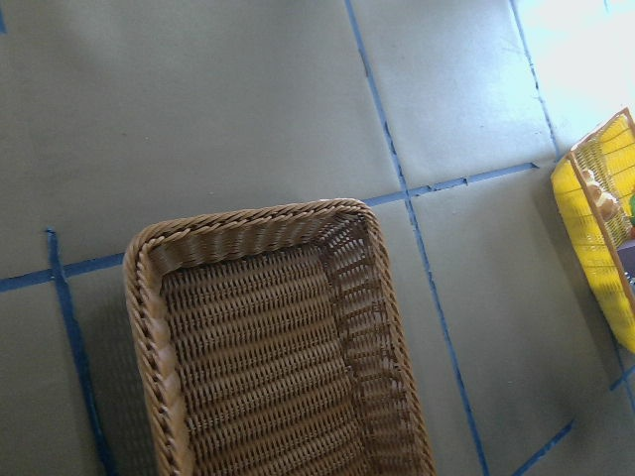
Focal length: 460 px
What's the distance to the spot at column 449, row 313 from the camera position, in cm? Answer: The camera is 62.4 centimetres from the spot at column 449, row 313.
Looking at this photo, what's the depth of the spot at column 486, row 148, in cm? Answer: Roughly 75.5 centimetres from the viewpoint.
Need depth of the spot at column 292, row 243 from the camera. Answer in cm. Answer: Around 48.0 centimetres.
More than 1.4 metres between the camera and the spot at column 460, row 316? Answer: no
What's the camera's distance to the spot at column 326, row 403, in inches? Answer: I'd estimate 18.8 inches.
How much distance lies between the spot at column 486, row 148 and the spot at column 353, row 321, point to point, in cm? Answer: Roughly 42.8 centimetres in a straight line.
